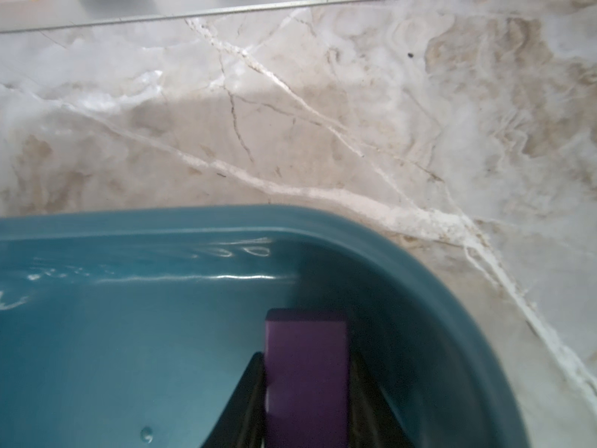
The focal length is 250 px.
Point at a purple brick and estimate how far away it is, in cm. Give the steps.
Location: (291, 406)
Endpoints: (266, 378), (347, 378)
Apparent span = 347 - 266 = 81 px
Actual span ≈ 2.6 cm
Depth = focal length * actual span / apparent span = 250 * 2.6 / 81 = 8.0 cm
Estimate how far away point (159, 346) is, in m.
0.118
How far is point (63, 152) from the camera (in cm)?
14.1
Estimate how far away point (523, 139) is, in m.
0.115
